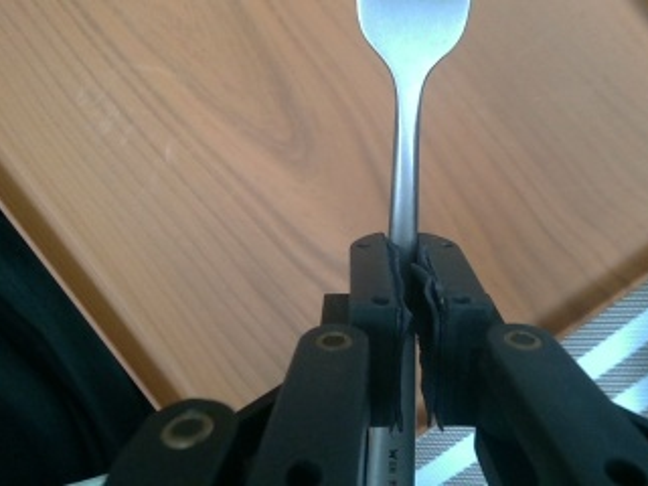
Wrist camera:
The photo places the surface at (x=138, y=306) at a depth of 21.5 cm.
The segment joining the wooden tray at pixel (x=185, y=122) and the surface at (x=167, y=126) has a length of 0.9 cm.
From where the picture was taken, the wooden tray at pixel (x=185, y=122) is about 20.2 cm away.
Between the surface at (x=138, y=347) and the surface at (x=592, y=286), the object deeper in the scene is the surface at (x=138, y=347).
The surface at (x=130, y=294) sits 21.5 cm from the camera.
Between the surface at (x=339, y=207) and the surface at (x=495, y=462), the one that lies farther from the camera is the surface at (x=339, y=207).
